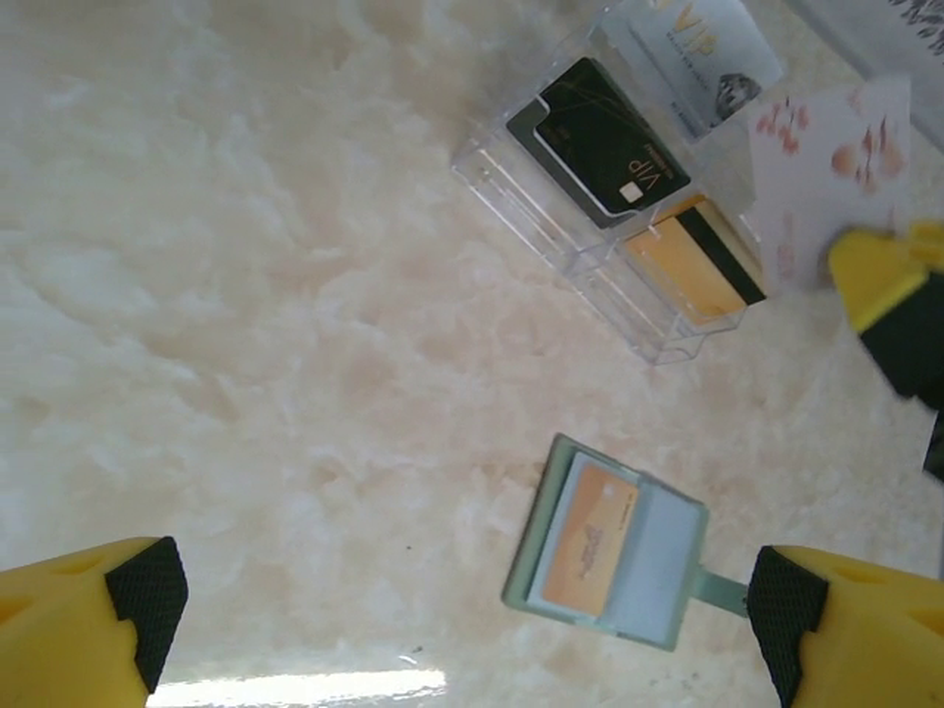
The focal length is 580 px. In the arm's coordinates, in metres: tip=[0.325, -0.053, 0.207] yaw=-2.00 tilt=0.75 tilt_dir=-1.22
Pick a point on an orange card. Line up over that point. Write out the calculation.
Orange card: at (583, 539)
Spot straight below the gripper: (227, 452)
Gap right in the image ≈ 0.208 m
Gap up in the image ≈ -0.064 m
Image right, in the arm's axes = (cos(yaw), sin(yaw)) = (cos(-2.00), sin(-2.00)) = (-0.416, -0.909)
Image up, in the arm's axes = (-sin(yaw), cos(yaw)) = (0.909, -0.416)
Move = gap right * image right + gap up * image up = 0.208 * (-0.416, -0.909) + (-0.064) * (0.909, -0.416) = (-0.145, -0.162) m
Target = tip + move = (0.325, -0.053) + (-0.145, -0.162) = (0.180, -0.215) m
Length of the move = sqrt((-0.145)^2 + (-0.162)^2) = 0.217 m
Lined up to begin with (within 0.02 m)? 0.217 >= 0.02, so no
